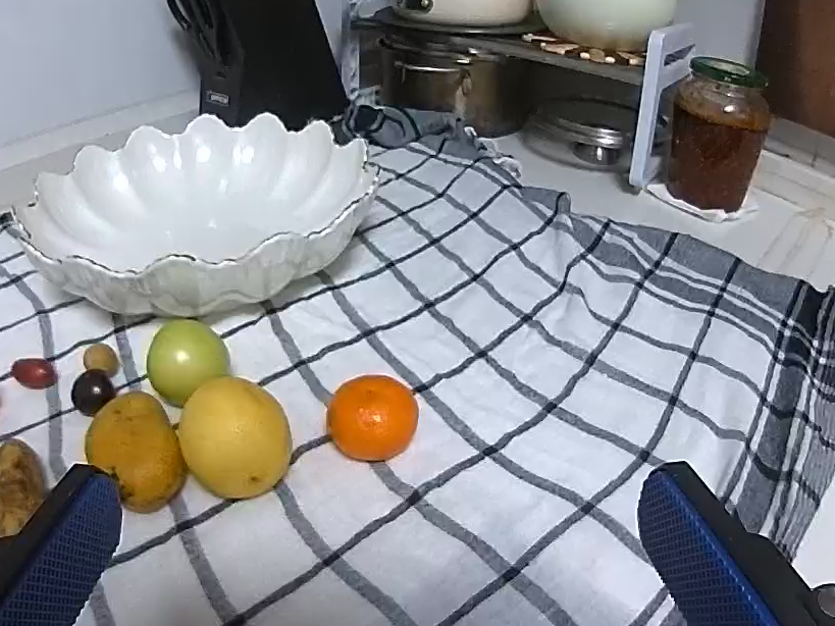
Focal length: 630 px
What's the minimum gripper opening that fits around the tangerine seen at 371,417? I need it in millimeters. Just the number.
46
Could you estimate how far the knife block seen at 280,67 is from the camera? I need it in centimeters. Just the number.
63.8
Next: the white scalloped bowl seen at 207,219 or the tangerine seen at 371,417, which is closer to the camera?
tangerine
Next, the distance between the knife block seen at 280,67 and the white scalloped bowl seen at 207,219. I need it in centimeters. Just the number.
20.5
